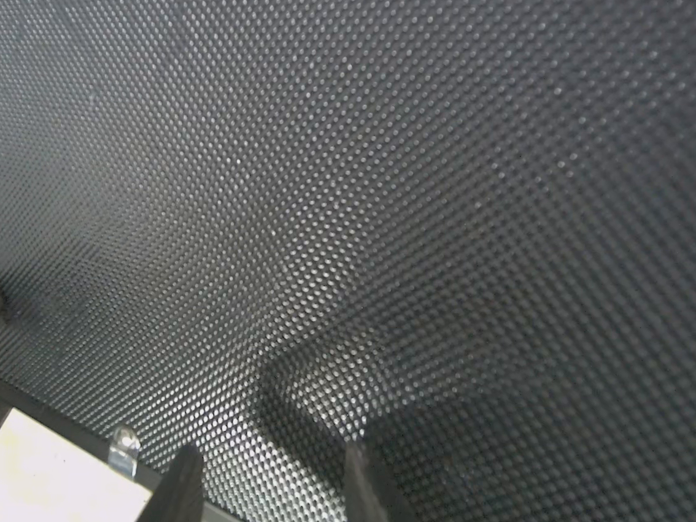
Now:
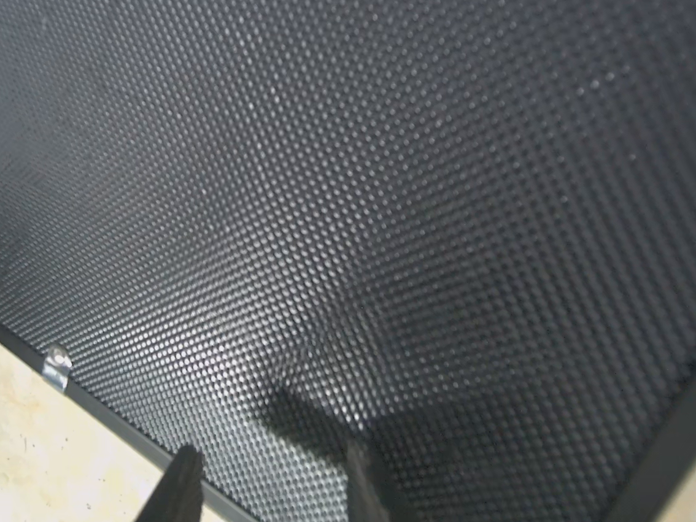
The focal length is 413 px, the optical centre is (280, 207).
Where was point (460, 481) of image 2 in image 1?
moved
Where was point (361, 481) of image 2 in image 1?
on the gripper
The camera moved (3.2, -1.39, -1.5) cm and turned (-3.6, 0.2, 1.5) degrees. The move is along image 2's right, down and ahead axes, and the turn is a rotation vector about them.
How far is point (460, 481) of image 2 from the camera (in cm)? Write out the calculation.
In image 1: it moved, so can't triangulate
Depth ~ 8.7 cm
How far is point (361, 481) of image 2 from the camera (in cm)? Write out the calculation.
In image 1: it moves with the camera, so can't triangulate
Depth ~ 7.9 cm
